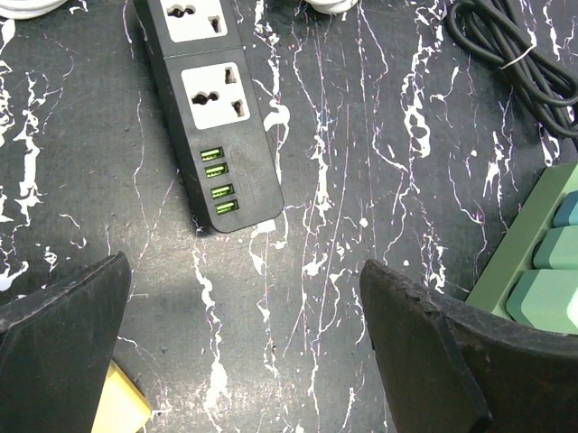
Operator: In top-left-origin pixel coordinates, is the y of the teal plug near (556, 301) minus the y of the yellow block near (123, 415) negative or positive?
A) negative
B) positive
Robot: A
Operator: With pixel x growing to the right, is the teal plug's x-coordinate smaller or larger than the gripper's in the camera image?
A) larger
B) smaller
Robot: A
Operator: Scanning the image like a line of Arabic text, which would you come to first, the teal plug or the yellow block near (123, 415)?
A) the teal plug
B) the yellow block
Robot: A
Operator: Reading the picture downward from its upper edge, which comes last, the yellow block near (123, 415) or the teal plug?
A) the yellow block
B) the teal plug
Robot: A
